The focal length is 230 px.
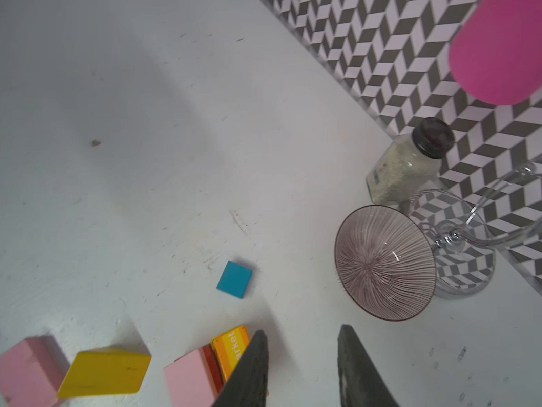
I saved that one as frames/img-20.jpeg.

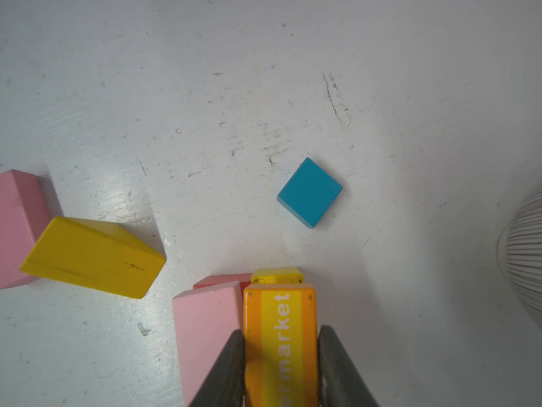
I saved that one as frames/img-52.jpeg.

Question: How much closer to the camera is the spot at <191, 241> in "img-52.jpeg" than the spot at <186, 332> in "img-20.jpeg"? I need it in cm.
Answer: 9.0 cm

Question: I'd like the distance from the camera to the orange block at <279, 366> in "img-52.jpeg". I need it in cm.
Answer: 7.6 cm

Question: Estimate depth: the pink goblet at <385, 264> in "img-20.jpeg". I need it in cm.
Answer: 25.5 cm

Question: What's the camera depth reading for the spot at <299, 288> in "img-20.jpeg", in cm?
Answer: 25.8 cm

